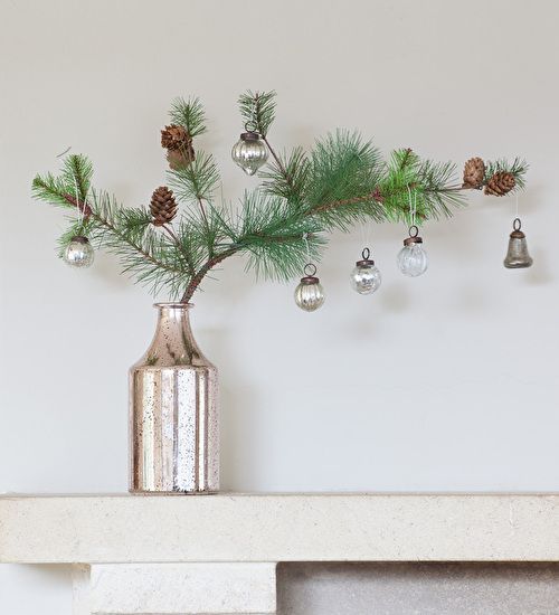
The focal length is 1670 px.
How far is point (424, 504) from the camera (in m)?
1.756
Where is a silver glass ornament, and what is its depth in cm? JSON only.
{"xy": [518, 248], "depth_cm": 187.1}
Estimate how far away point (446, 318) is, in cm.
195.6
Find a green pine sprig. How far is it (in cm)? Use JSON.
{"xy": [264, 209], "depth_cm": 190.9}
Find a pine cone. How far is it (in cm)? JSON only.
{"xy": [162, 206], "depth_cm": 180.8}
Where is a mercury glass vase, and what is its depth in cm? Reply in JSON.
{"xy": [172, 410], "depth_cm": 177.7}
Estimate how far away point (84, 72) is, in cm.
198.4
